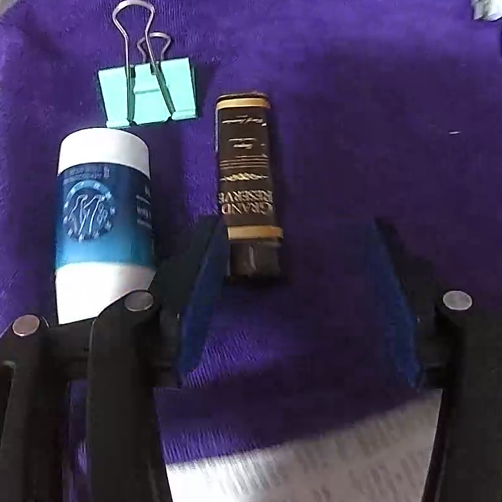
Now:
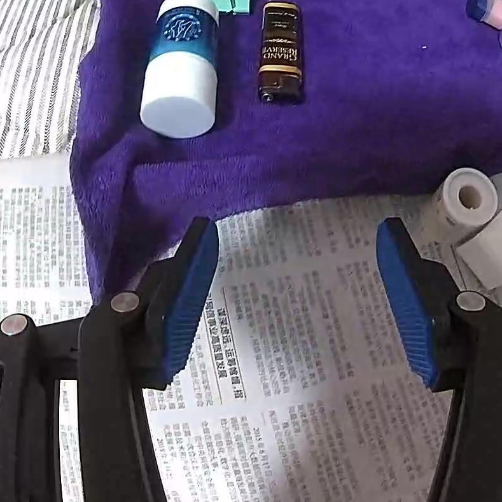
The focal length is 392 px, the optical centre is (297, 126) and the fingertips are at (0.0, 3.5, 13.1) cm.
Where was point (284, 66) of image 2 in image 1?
[253, 228]
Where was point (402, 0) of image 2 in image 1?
[415, 51]
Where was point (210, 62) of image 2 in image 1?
[135, 261]
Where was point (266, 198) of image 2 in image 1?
[252, 442]
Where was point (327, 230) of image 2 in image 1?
[336, 444]
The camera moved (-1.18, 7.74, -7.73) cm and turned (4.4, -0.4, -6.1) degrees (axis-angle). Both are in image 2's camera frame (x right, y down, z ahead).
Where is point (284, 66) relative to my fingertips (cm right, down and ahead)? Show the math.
In image 1: (253, 228)
Lens distortion: small
Corrected for the turn = (253, 228) rotated by (-4.4, 0.4, 6.1) degrees = (242, 255)
Shift in y = 255 − 66 = 189 px
Pixels from centre = 255 − 126 = 129 px
Depth = (focal length × move down − pixels from centre × move ahead) ÷ shift = (392 × 7.74 − 129 × (-7.73)) ÷ 189 = (3034.08 − (-997.17)) ÷ 189 = 4031.25 ÷ 189 = 21.3 cm
Right of the camera = (x − centre x) × depth ÷ focal length = (284 − 297) × 21.3 ÷ 392 = -0.7 cm
Down from the camera = (y − centre y) × depth ÷ focal length = (66 − 126) × 21.3 ÷ 392 = -3.3 cm
From the fingertips = (right, down, depth) − fingertips = (-0.7, -3.3, 21.3) − (0.0, 3.5, 13.1) = (-0.7, -6.8, 8.2) cm
If I closed now, would that point be between the fingertips? no
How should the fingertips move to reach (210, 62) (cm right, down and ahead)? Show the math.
In image 1: (135, 261)
Lens distortion: noticeable, but triangulation still works here
Corrected for the turn = (135, 261) rotated by (-4.4, 0.4, 6.1) degrees = (118, 277)
Shift in y = 277 − 62 = 215 px
Pixels from centre = 277 − 126 = 151 px
Depth = (focal length × move down − pixels from centre × move ahead) ÷ shift = (392 × 7.74 − 151 × (-7.73)) ÷ 215 = (3034.08 − (-1167.23)) ÷ 215 = 4201.31 ÷ 215 = 19.5 cm
Right of the camera ≈ -4.5 cm
Down from the camera ≈ -3.3 cm
From the fingertips = (right, down, depth) − fingertips = (-4.5, -3.3, 19.5) − (0.0, 3.5, 13.1) = (-4.5, -6.8, 6.4) cm
If I closed now, would that point be between the fingertips? no
